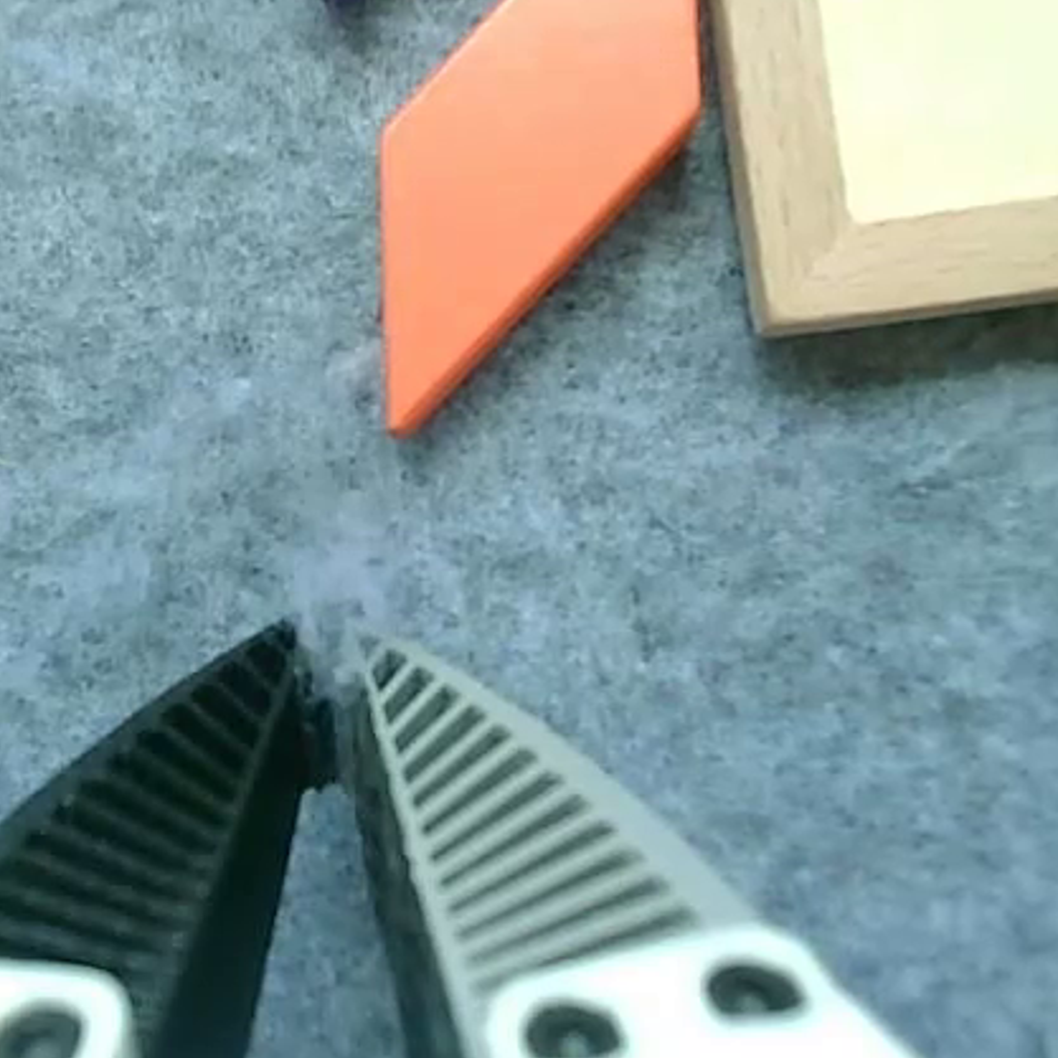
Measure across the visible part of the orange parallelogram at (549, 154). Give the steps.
True span ≈ 2.6 cm
Opposite edges: (447, 61), (616, 215)
Span in the image = √((616 − 447)² + (215 − 61)²) = 229 px
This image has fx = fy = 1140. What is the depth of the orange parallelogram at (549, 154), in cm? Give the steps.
Depth = focal length × true span ÷ span in the image = 1140 × 2.6 ÷ 229 = 12.9 cm
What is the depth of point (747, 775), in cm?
12.8
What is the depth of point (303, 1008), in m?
0.133
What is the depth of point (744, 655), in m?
0.129
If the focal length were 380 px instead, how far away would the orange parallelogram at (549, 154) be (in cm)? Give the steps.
Depth = focal length × true span ÷ span in the image = 380 × 2.6 ÷ 229 = 4.3 cm
